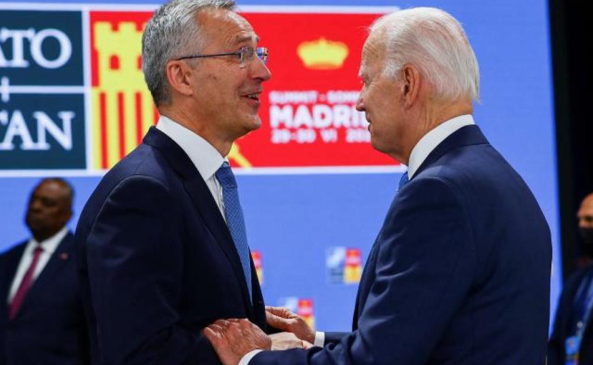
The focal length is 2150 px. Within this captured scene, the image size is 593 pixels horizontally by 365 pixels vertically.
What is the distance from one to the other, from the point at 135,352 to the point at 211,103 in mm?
910

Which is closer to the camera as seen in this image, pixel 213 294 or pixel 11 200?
pixel 213 294

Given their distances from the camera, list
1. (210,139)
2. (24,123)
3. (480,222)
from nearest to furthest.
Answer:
(480,222) → (210,139) → (24,123)

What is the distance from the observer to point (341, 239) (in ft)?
32.4

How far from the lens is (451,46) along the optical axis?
428 centimetres

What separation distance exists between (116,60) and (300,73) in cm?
88

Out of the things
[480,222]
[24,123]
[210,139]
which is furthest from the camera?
[24,123]

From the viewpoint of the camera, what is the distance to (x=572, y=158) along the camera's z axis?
15.6 m

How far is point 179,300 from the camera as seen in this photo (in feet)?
14.4

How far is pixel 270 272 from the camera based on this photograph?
9.76m

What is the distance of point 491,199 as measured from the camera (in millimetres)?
4033

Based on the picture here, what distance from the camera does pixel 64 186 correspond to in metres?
9.37

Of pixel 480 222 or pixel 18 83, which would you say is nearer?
pixel 480 222

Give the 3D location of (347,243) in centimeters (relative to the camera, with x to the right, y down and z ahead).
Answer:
(24, 28, 990)

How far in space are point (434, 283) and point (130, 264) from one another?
651 millimetres

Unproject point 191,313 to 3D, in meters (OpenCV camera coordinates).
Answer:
(-0.22, 0.27, 4.43)

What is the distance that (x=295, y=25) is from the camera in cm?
983

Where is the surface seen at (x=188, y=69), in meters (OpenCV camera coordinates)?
(-0.25, -0.26, 4.90)

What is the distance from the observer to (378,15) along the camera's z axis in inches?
391

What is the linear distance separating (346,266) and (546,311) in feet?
18.6

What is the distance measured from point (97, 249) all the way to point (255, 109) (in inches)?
37.8

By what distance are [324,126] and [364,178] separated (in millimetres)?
340

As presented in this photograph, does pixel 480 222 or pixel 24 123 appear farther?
pixel 24 123
